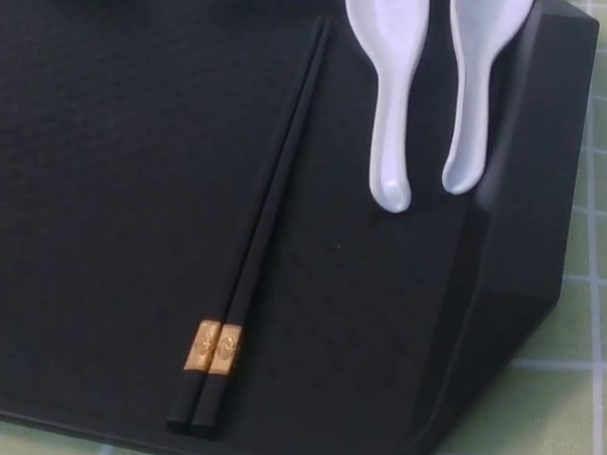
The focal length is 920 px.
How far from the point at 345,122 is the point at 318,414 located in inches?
5.99

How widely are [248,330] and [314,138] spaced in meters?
0.108

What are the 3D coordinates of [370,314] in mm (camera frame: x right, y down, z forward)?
(23, 30, 317)

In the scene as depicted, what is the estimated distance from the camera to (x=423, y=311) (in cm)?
31.6

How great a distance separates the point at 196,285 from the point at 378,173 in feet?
0.268

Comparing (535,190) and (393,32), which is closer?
(535,190)

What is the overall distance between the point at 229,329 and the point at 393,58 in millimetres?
164

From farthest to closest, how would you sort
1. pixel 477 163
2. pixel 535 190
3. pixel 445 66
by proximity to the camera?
pixel 445 66, pixel 477 163, pixel 535 190

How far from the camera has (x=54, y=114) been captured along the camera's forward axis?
0.411 meters

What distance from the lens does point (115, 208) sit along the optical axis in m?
0.363

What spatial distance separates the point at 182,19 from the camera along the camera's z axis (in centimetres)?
46.3

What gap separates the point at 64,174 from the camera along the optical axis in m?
0.380

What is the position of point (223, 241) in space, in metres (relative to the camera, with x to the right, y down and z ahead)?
(-0.030, 0.005, 0.346)

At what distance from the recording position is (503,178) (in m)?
0.326

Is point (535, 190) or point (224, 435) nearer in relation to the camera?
point (224, 435)

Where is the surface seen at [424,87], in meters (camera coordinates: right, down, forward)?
(0.054, -0.063, 0.411)

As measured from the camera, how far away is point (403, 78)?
1.293 ft

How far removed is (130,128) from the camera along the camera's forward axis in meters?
0.401

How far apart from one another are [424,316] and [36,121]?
0.648 ft

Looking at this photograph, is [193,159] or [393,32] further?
[393,32]

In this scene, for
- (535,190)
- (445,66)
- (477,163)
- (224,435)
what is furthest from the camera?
(445,66)

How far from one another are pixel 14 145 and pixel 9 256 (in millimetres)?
68

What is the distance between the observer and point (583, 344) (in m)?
0.301
